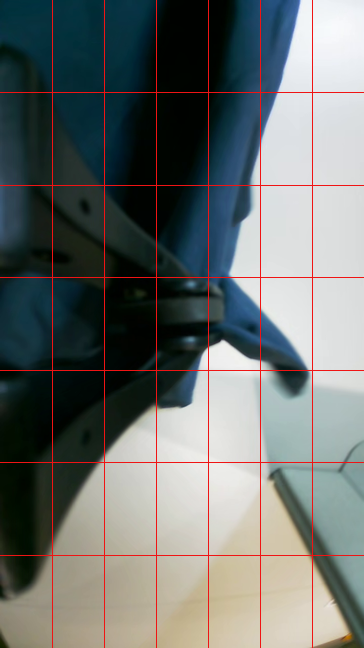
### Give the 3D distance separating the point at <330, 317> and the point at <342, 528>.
approx 22.8 centimetres

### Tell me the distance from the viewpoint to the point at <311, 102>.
Looks like 20.9 centimetres.

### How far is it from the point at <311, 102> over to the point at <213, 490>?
About 41.8 centimetres apart.

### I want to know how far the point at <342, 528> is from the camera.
The depth is 29.6 centimetres.

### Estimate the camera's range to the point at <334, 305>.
Around 28.3 centimetres.

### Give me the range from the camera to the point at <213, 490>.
Approximately 36.0 centimetres.

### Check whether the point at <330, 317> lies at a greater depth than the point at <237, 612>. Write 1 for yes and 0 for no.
0

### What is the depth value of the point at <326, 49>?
The depth is 19.7 centimetres.

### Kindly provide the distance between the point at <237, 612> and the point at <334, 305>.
Somewhere around 60.2 centimetres.

